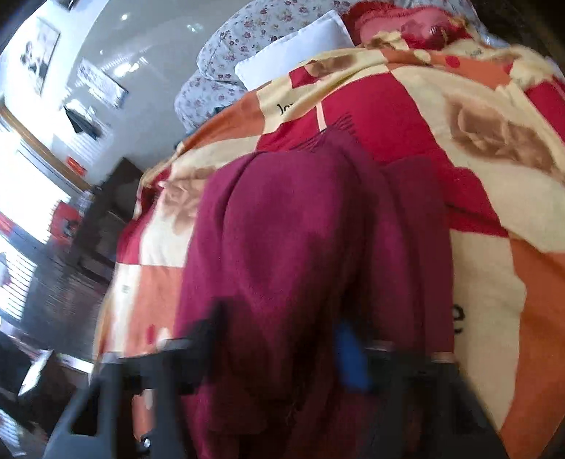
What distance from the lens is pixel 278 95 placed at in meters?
0.365

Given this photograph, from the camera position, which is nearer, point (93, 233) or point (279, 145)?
point (279, 145)

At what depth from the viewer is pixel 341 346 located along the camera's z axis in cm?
8.0

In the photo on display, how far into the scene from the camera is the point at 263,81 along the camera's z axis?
592 millimetres

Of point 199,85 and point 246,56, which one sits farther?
point 199,85

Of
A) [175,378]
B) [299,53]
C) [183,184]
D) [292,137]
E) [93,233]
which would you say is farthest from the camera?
[93,233]

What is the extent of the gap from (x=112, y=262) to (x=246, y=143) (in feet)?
4.899

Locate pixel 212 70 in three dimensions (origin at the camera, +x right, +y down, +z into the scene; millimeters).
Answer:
(-266, -629, 681)

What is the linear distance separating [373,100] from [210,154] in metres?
0.304

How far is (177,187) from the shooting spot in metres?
0.396

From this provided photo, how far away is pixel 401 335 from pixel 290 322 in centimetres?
5.2

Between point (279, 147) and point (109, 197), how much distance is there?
164.4cm

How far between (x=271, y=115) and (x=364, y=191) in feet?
1.123

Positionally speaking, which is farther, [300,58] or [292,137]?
[300,58]

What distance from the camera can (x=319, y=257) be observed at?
94mm

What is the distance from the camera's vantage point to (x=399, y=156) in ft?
0.596

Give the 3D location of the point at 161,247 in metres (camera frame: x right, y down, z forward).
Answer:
(-0.198, 0.027, 0.327)

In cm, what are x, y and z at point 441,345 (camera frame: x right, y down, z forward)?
(8.0, 5.5, 7.9)

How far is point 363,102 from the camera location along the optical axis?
0.231 meters

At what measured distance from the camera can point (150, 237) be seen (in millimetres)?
362

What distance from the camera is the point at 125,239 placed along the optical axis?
0.515 m

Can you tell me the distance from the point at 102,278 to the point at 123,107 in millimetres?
1613

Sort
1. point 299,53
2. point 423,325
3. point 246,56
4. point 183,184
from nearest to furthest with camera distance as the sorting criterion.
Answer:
point 423,325 → point 183,184 → point 299,53 → point 246,56
